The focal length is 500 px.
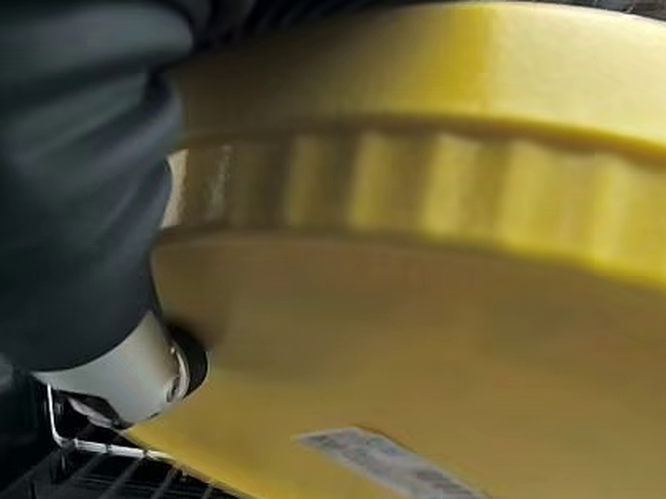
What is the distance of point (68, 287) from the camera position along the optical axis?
6.4cm

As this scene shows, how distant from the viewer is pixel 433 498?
0.20 metres

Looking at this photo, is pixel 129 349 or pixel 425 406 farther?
pixel 425 406

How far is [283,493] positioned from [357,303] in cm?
14.1

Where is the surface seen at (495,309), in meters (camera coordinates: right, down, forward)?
(0.031, 0.012, 0.102)

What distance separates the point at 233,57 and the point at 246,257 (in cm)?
3.5

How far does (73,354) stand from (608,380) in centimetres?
10.5

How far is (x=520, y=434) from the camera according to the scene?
14.2 centimetres

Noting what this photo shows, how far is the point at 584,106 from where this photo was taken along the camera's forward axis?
67 millimetres

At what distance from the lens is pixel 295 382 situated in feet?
0.47

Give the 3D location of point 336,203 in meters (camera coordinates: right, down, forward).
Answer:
(0.000, -0.006, 0.069)

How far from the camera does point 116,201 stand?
0.06 m

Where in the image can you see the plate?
(465, 395)

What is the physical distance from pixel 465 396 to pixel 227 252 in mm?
75

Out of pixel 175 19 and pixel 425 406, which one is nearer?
pixel 175 19

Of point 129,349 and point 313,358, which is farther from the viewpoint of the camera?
point 313,358

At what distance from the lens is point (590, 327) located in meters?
0.10

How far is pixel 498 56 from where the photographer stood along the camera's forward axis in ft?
0.23
